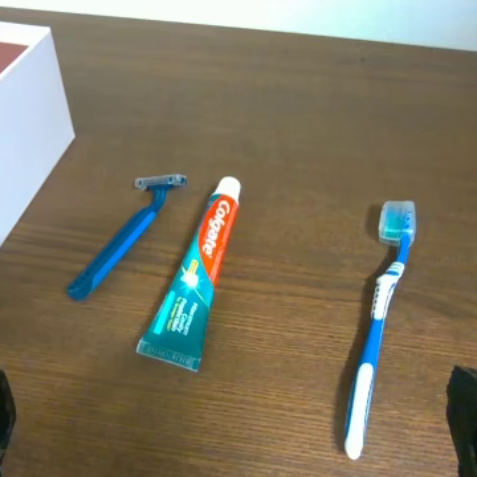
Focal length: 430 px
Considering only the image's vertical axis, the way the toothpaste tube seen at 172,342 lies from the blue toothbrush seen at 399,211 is down.
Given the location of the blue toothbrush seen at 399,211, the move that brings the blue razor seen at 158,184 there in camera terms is 18 cm right, 2 cm down and 2 cm back.
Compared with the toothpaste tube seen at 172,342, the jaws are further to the right in the image.
